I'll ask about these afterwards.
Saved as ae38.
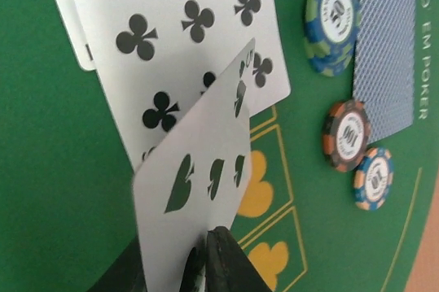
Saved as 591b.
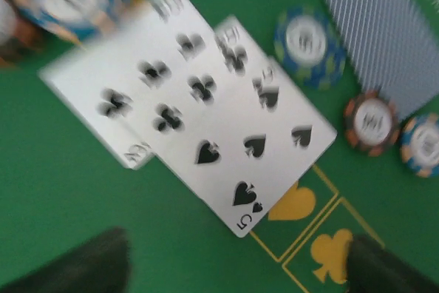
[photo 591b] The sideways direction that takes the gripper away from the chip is left.
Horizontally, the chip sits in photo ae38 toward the right.
